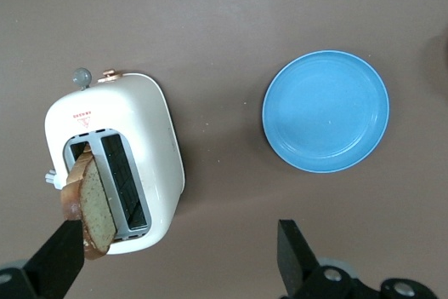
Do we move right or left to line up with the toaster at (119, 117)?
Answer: Left
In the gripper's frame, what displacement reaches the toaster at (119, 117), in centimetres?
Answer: 9.1 centimetres left, 2.3 centimetres up and 23.9 centimetres forward
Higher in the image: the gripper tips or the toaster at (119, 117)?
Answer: The toaster at (119, 117)
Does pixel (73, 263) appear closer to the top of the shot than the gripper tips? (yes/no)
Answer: No
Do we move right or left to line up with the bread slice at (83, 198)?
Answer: Left
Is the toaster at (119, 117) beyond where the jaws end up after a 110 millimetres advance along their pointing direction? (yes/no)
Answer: Yes
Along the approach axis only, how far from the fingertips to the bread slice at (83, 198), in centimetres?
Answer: 19.2 centimetres
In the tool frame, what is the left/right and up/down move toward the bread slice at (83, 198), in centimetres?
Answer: 12.1 centimetres left and 6.1 centimetres down
